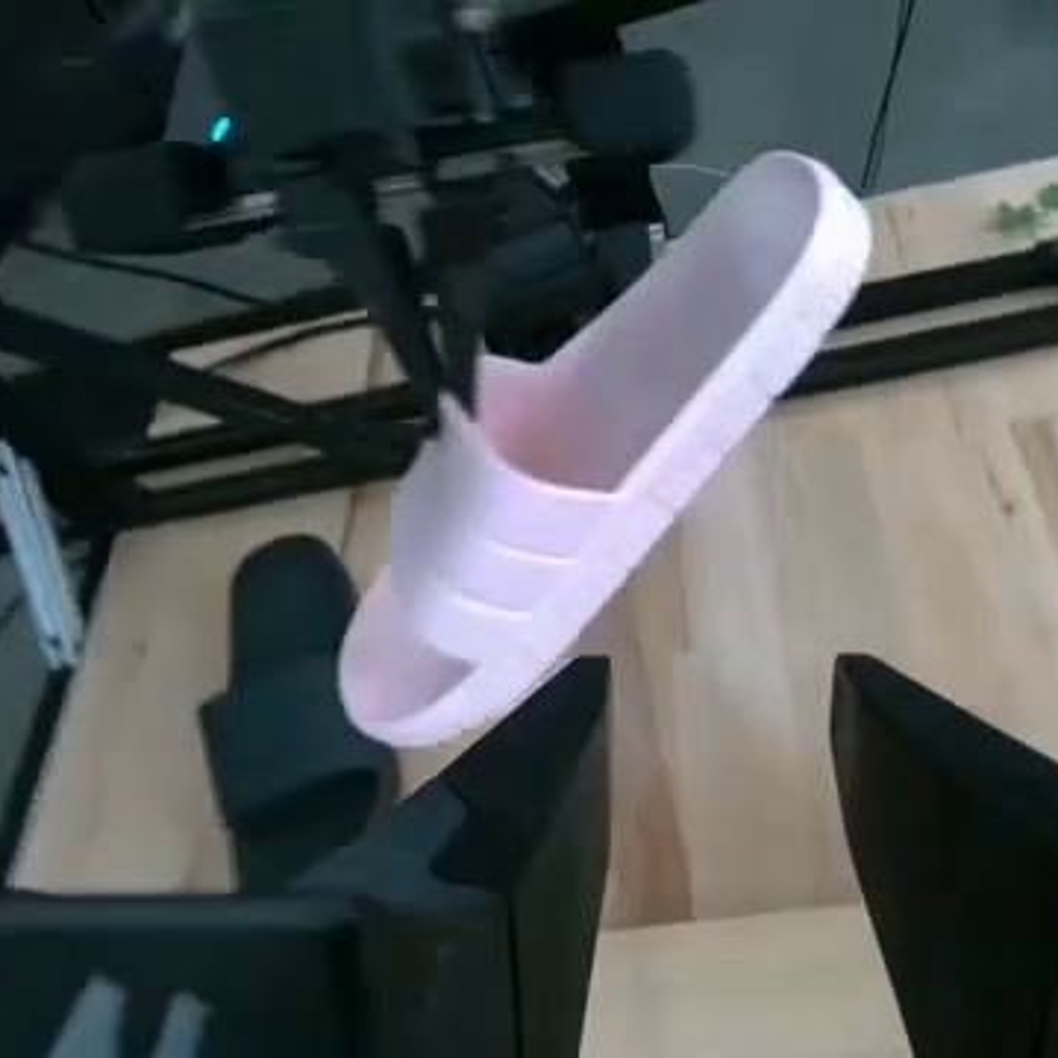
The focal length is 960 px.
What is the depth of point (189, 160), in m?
0.275
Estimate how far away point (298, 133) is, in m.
0.274
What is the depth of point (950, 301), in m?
0.642
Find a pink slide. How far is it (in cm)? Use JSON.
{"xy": [504, 512], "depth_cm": 29.2}
